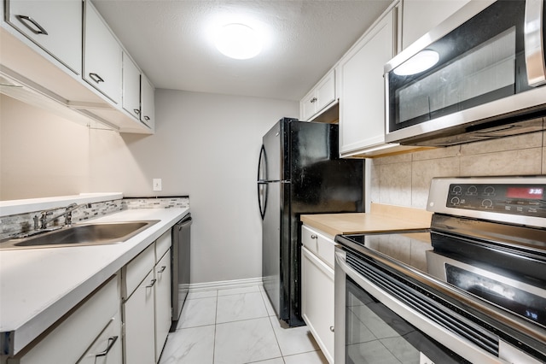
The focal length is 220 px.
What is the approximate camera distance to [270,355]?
1.50 m

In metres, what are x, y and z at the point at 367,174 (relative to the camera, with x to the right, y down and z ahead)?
(0.78, -0.06, 1.84)

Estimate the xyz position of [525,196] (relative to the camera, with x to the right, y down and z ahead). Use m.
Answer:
(0.96, 0.05, 0.84)

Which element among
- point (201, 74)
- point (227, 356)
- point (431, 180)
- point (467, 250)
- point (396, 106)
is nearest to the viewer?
point (467, 250)

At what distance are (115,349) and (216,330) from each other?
111cm

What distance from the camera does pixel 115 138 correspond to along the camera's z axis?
2.20 metres

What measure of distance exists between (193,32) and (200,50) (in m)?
0.19

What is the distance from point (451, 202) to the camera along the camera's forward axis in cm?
109

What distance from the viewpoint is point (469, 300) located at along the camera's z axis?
50cm

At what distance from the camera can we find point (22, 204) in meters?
1.12

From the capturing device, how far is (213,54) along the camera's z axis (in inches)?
65.7

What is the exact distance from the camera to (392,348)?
729mm

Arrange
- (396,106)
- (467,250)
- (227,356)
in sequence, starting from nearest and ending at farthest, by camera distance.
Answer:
1. (467,250)
2. (396,106)
3. (227,356)

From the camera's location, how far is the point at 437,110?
2.80 ft

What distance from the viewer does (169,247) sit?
1630 millimetres

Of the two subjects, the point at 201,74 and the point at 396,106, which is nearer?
the point at 396,106

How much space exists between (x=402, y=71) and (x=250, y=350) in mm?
1917

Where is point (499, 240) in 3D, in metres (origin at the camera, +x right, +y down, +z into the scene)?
(0.89, 0.23, 0.87)

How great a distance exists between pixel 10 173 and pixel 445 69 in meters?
3.09

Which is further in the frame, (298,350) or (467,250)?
(298,350)

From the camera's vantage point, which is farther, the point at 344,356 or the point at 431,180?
the point at 431,180

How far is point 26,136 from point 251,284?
2507mm

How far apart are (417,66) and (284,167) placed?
0.99 meters
